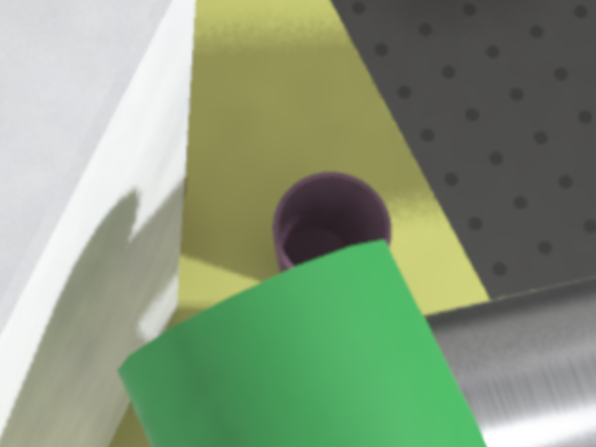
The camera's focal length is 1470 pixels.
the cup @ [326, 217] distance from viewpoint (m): 0.88
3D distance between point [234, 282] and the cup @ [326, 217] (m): 0.07
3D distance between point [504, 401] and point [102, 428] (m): 0.39
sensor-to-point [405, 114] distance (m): 1.69
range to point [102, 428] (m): 0.77
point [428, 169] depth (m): 1.67
